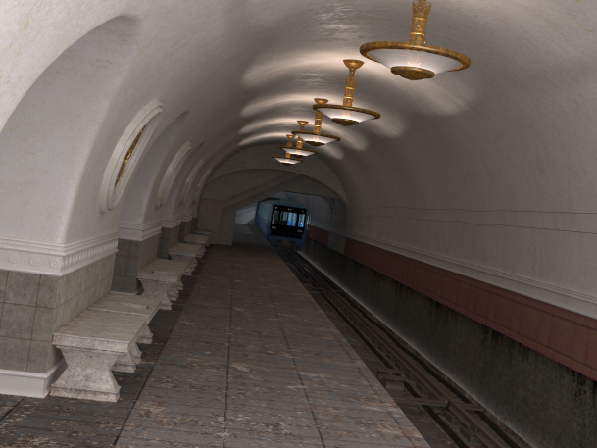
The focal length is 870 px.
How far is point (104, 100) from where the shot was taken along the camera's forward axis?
22.1ft

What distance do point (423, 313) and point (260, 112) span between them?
222 inches

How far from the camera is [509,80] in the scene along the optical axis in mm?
10018

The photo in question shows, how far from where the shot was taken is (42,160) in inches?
276

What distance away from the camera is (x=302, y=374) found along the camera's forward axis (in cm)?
943

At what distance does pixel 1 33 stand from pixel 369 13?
6220 millimetres

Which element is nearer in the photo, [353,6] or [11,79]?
[11,79]

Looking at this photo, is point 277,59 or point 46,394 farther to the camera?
point 277,59

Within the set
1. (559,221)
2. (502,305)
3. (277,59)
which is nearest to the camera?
(559,221)

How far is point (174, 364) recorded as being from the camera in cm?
914

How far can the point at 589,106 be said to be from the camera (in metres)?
8.72

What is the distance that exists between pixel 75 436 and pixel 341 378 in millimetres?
3906

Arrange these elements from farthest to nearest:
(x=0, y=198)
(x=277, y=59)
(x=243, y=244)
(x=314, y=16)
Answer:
(x=243, y=244)
(x=277, y=59)
(x=314, y=16)
(x=0, y=198)

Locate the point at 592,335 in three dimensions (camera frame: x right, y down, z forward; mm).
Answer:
(3409, 1297, 9955)

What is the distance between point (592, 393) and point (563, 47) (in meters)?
4.20

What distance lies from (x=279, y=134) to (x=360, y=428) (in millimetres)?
20270

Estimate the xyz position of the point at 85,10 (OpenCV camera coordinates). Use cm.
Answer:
(-111, -112, 459)

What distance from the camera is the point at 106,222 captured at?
923cm

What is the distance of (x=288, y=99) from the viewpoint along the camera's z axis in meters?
17.4

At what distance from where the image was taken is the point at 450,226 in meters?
16.9

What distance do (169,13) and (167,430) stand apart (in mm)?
3057

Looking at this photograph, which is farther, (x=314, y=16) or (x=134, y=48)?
(x=314, y=16)

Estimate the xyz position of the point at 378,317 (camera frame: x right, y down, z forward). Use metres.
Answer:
(2.25, 2.60, 24.32)
